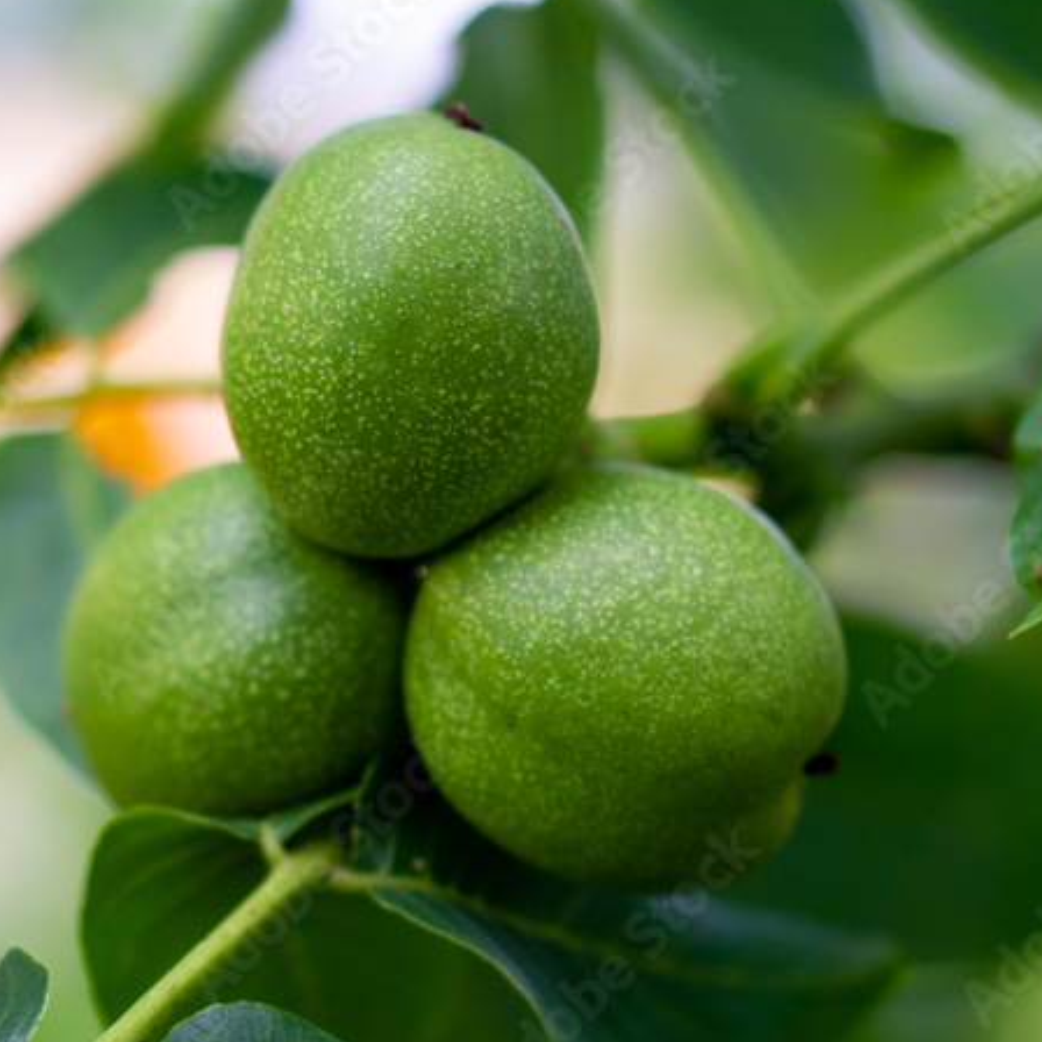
<question>Could you tell me the width of the cluster of green walnut at (450,547)? In mm, please. Digits only.</question>
<answer>79</answer>
<question>narrower than 90 millimeters, the green walnut at (405,338)? (Y/N)</question>
<answer>Y</answer>
<question>How long would a straight line from the cluster of green walnut at (450,547) to the large green leaf at (636,978) be? In mm, please. Digits only.</question>
<answer>54</answer>
<question>Tell me the distance from the viewpoint to the green walnut at (405,338). In mm, please. Digits only.</question>
<answer>275</answer>
<question>Taking depth into account, what's the distance between the green branch at (908,277) and the green walnut at (405,338)? In mm, please. Digits only.</question>
<answer>76</answer>
